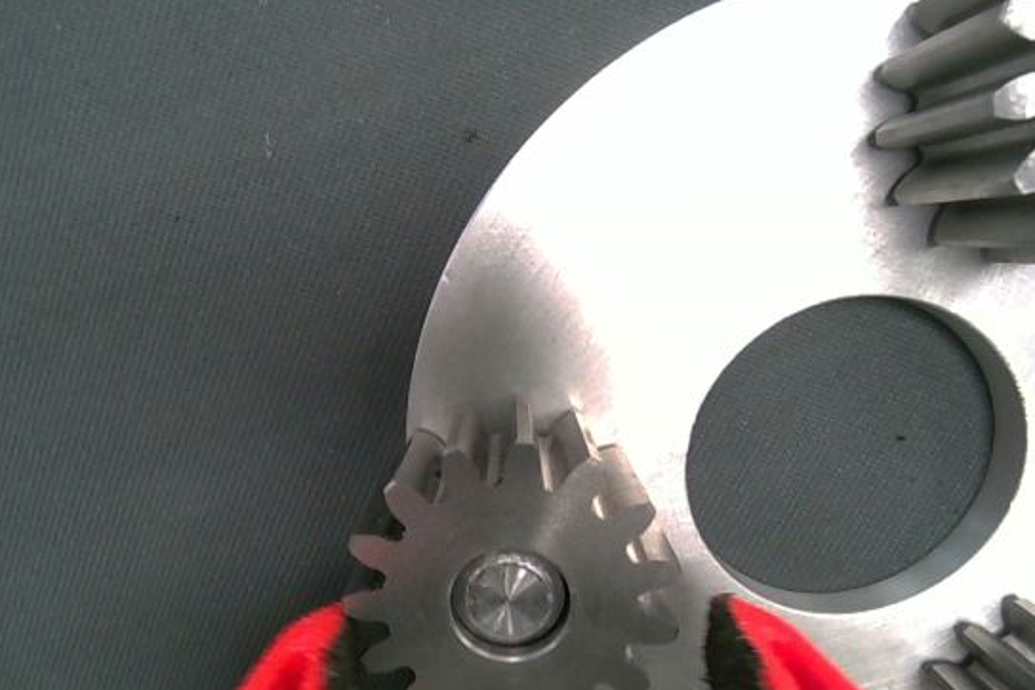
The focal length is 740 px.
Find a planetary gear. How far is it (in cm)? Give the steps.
Location: (530, 567)
Endpoints: (377, 622), (655, 527)
Span in the image = √((655 - 377)² + (622 - 527)²) = 294 px
True span ≈ 3.5 cm
Depth = focal length × true span / span in the image = 740 × 3.5 / 294 = 8.8 cm
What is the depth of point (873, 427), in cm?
11.6
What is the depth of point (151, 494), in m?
0.126
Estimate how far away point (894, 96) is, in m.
0.097
